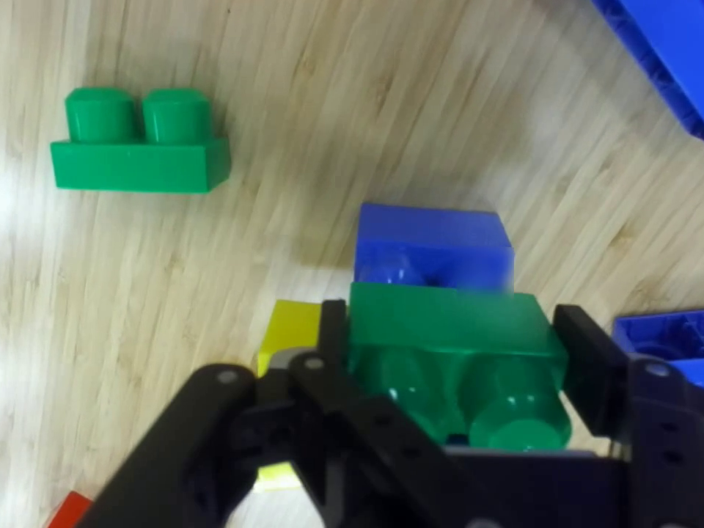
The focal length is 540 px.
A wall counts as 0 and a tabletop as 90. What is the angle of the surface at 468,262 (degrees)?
~72°
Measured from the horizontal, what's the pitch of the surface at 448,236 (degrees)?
~90°
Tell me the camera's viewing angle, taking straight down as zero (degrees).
~29°
